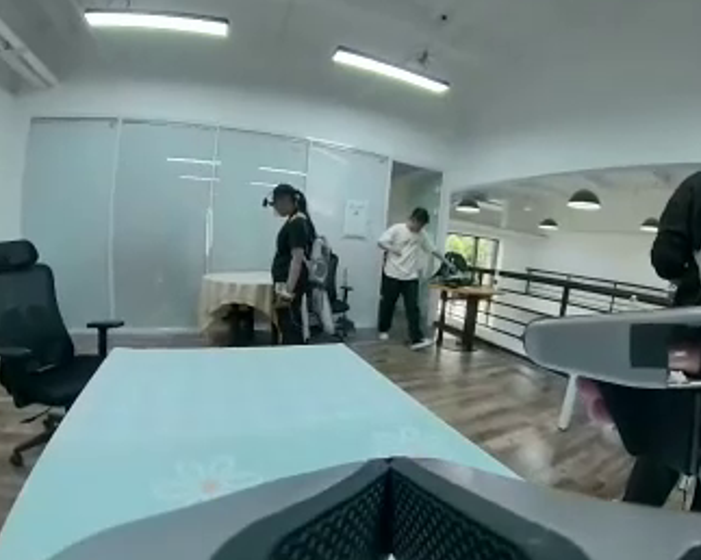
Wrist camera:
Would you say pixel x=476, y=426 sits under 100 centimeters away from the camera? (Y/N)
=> N
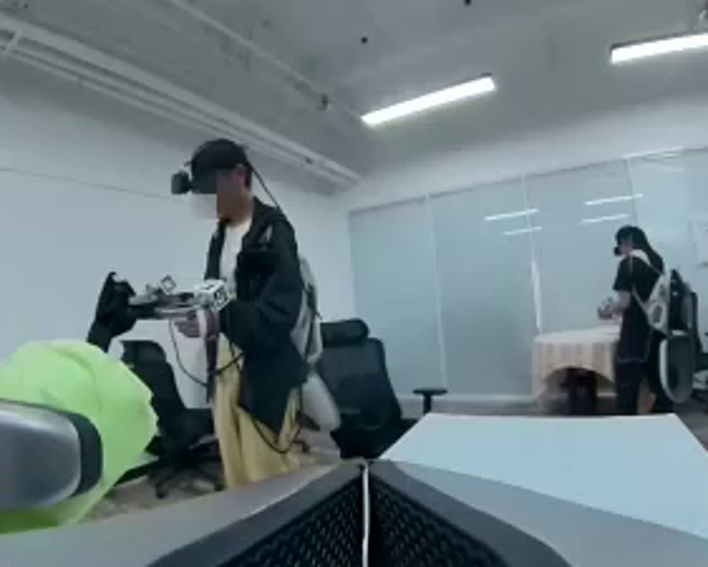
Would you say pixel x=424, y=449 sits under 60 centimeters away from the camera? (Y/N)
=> N
